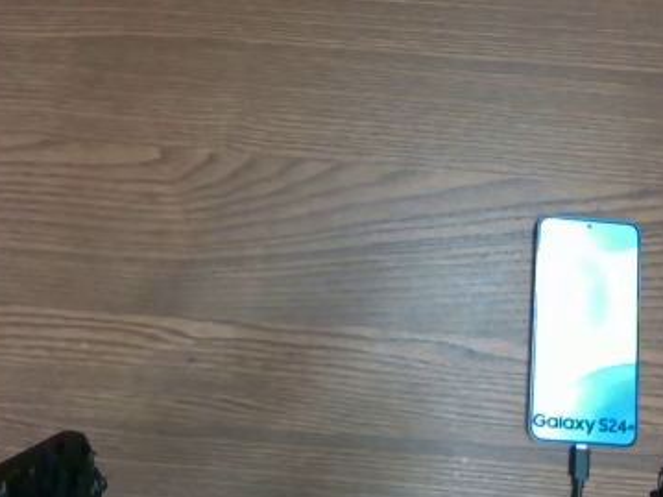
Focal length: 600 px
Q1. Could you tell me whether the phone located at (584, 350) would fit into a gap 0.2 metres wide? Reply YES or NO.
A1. YES

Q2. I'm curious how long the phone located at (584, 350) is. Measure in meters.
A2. 0.158

